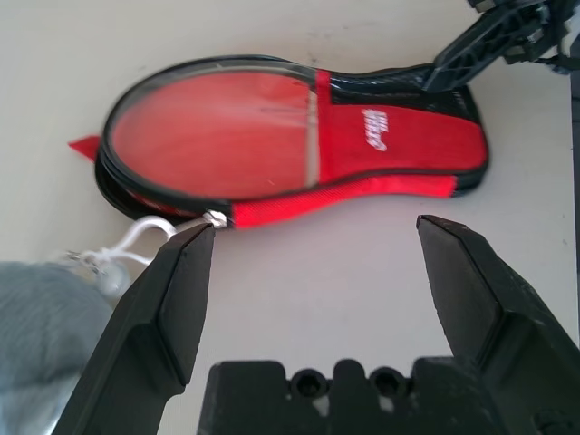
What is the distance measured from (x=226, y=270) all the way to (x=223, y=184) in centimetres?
6.5

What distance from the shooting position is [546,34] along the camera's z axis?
0.244m

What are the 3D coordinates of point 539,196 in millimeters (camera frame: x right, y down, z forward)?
(179, -18, 256)

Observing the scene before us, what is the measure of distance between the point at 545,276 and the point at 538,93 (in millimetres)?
204

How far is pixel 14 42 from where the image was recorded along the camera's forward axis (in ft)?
1.178

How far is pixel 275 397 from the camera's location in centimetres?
6.1

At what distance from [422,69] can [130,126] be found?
0.763ft

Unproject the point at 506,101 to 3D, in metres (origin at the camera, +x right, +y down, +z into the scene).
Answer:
(0.195, -0.108, 0.322)

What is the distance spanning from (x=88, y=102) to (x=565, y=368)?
355 mm

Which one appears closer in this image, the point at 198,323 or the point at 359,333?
the point at 198,323

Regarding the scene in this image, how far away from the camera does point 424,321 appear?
7.83 inches

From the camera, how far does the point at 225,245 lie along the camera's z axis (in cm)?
22.3

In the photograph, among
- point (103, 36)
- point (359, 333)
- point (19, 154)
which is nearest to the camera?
point (359, 333)

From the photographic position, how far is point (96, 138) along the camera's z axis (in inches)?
10.94

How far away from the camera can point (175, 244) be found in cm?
10.1

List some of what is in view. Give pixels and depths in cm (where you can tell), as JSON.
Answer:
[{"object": "raised-looking white logo", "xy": [376, 129], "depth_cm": 26.3}, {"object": "looped white cord", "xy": [134, 236]}]

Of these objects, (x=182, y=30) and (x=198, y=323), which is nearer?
(x=198, y=323)

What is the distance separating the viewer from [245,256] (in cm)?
21.9
